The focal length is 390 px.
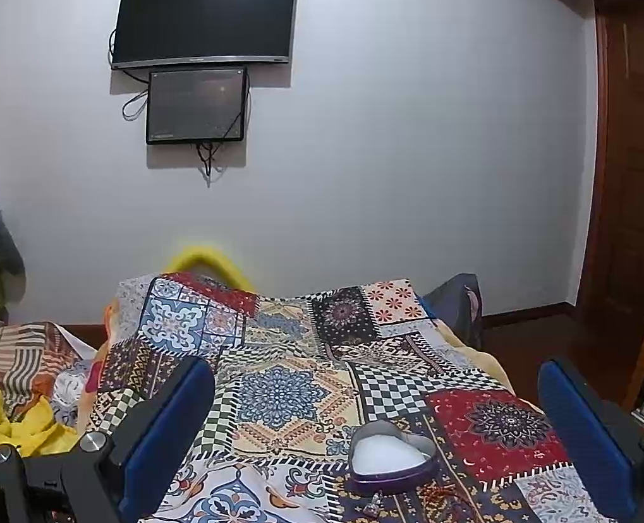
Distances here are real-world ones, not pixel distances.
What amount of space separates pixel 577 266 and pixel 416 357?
1.790 meters

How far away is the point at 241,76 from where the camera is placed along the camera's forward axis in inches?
52.51

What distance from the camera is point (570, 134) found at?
174.6 cm

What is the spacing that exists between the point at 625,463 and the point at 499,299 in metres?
2.078

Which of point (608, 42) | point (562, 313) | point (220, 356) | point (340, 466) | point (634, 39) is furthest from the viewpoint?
point (562, 313)

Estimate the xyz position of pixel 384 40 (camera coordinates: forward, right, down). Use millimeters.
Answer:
(1447, 240, -942)

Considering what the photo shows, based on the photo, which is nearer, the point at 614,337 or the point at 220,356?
the point at 220,356

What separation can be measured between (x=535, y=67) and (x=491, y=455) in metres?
1.943

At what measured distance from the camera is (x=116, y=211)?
1431 mm

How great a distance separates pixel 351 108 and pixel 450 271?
89.8 centimetres

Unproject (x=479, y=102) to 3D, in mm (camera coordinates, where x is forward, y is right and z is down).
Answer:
(1599, 721, -750)

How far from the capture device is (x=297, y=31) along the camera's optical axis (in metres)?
1.377

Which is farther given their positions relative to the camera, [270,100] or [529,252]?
[529,252]

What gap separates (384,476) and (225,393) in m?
0.257

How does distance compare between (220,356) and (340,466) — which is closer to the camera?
(340,466)

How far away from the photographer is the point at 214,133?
137.3 cm

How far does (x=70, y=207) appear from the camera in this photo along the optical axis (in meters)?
1.378

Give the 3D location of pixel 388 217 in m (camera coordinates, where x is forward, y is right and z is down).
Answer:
(1.664, 0.286, -0.191)

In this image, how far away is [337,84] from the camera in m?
1.469

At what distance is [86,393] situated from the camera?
2.011 ft

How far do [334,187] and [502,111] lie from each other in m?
0.915

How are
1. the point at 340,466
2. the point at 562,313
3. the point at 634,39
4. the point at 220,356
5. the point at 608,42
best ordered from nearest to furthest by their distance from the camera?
the point at 340,466
the point at 220,356
the point at 634,39
the point at 608,42
the point at 562,313

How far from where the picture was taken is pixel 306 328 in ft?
3.004
